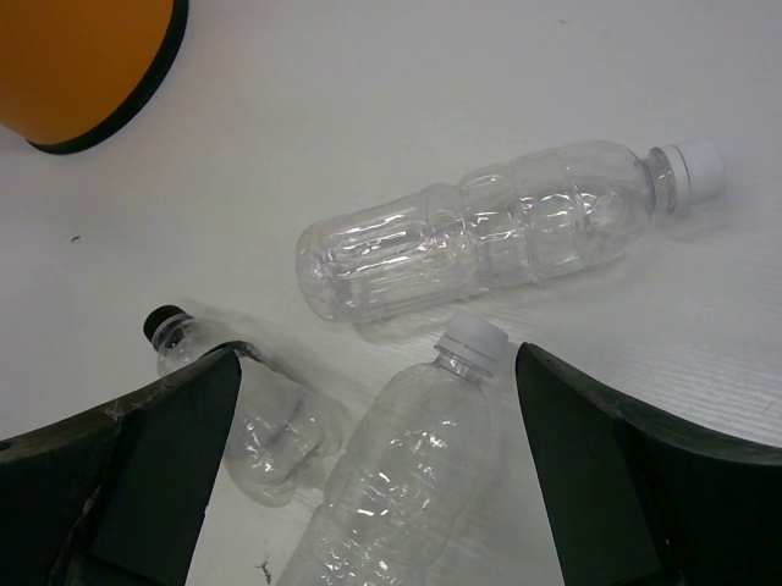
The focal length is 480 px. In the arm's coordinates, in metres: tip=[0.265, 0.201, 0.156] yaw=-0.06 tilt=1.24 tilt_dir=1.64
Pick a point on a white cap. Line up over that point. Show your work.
White cap: at (471, 338)
Going straight down, the gripper lands at: (450, 395)
Gap right in the picture ~ 0.011 m
Gap up in the picture ~ 0.027 m
Picture right, in the arm's axes = (cos(yaw), sin(yaw)) = (cos(-0.06), sin(-0.06)) = (0.998, -0.060)
Picture up, in the arm's axes = (-sin(yaw), cos(yaw)) = (0.060, 0.998)
Move = gap right * picture right + gap up * picture up = 0.011 * (0.998, -0.060) + 0.027 * (0.060, 0.998) = (0.013, 0.026) m
New position = tip + move = (0.265, 0.201) + (0.013, 0.026) = (0.278, 0.227) m
Length of the move = sqrt(0.013**2 + 0.026**2) = 0.029 m
Lined up before the move (within 0.02 m)? 0.029 >= 0.02, so no
